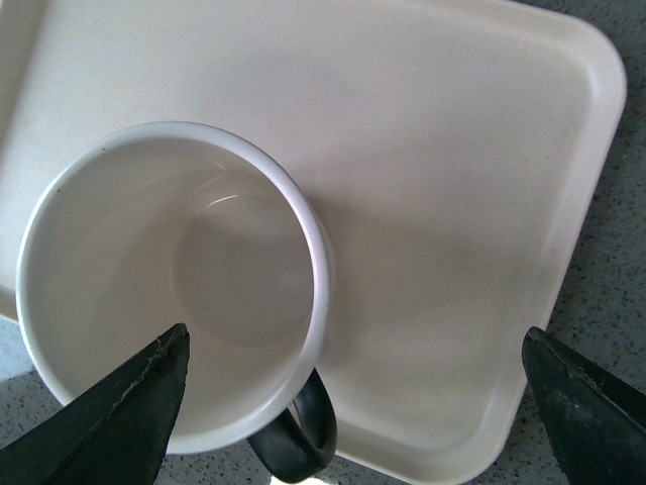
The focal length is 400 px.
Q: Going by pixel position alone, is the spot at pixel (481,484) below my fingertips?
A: Yes.
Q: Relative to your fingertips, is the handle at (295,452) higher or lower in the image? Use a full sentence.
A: In the image, the handle at (295,452) appears lower than the fingertips.
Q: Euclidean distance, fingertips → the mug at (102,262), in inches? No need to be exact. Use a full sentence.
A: The straight-line distance between the gripper tips and the mug at (102,262) is 4 inches.
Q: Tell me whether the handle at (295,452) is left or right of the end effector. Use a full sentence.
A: From the hand's current position, the handle at (295,452) is to the left.
